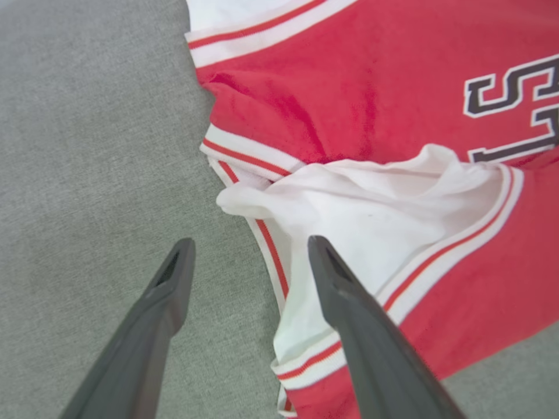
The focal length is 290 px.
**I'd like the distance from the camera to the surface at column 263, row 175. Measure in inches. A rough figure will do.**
around 7 inches

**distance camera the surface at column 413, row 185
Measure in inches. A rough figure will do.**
around 7 inches

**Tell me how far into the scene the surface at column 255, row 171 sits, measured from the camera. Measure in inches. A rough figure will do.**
around 7 inches

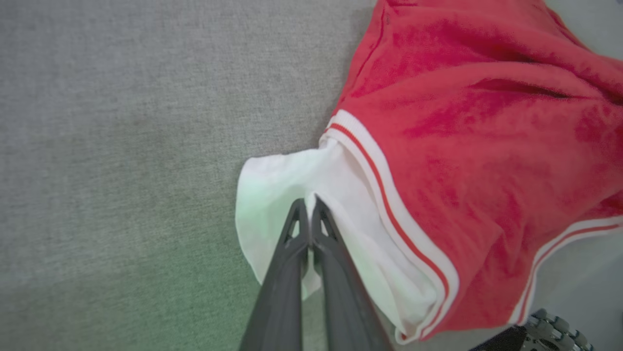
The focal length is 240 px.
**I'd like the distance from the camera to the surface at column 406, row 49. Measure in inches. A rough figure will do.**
around 6 inches

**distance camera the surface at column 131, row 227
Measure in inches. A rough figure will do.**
around 4 inches

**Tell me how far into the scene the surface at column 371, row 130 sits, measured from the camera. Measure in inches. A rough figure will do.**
around 5 inches

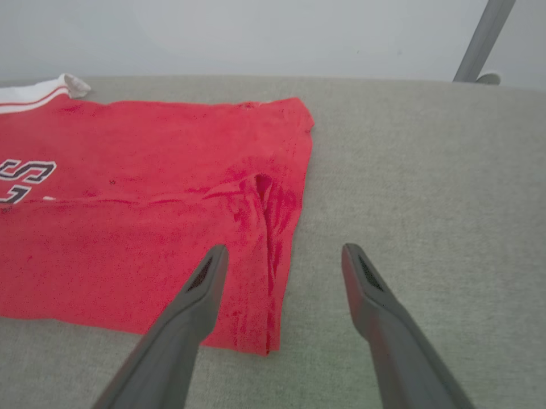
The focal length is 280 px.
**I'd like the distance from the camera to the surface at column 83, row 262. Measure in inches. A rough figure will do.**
around 8 inches

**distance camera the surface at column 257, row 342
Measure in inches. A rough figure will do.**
around 7 inches

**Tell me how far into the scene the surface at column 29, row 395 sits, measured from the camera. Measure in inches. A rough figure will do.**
around 7 inches

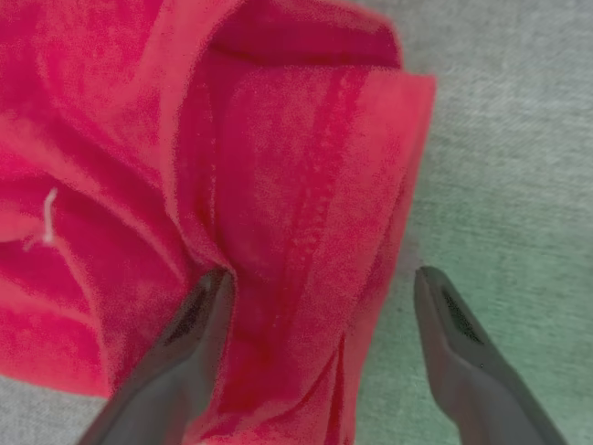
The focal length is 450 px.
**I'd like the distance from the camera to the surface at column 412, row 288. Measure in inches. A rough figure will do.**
around 4 inches

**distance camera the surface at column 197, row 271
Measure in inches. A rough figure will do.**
around 4 inches

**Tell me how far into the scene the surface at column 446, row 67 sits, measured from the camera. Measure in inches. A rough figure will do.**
around 4 inches

